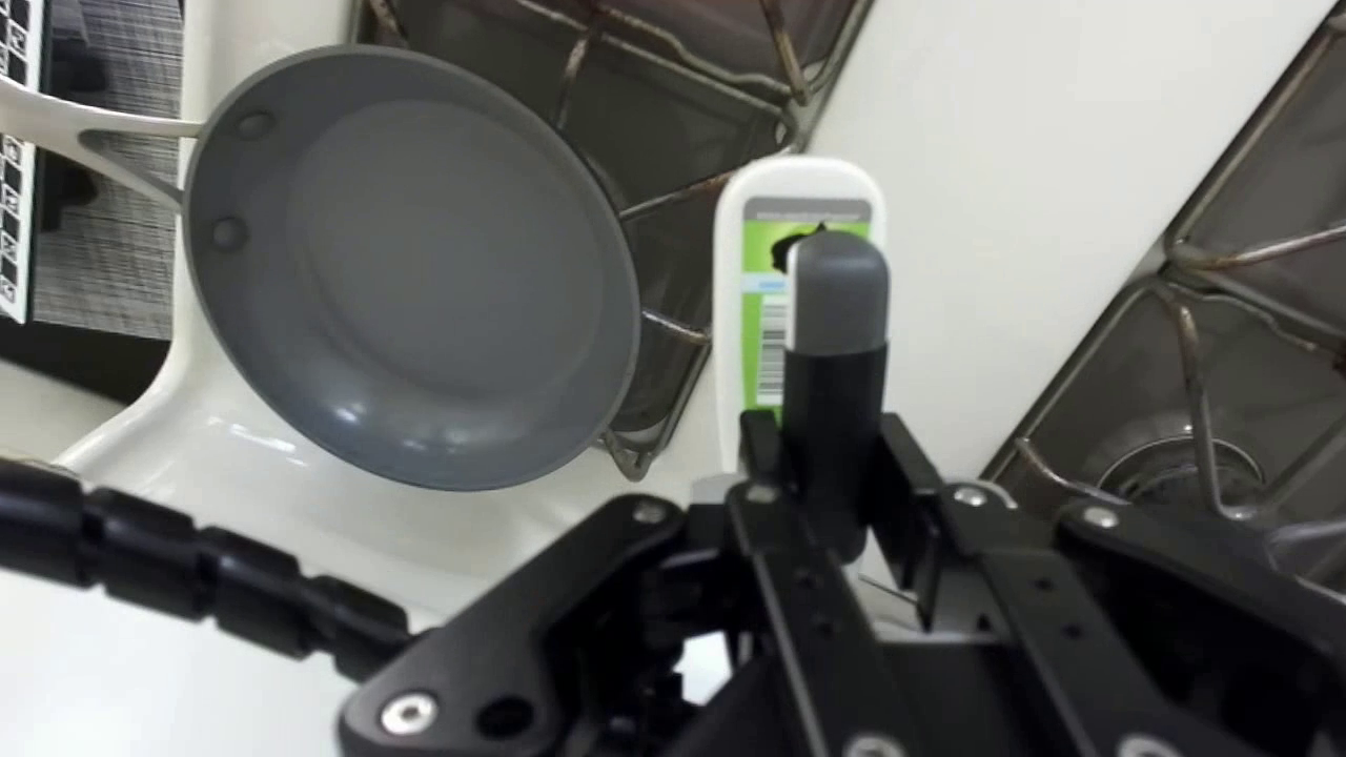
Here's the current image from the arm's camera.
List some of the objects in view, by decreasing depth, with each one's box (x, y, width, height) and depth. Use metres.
1. gray frying pan: [0, 45, 640, 445], 0.384 m
2. metal stove grate: [353, 0, 520, 480], 0.363 m
3. metal stove grate: [987, 3, 359, 590], 0.360 m
4. white gas stove: [0, 0, 1330, 755], 0.350 m

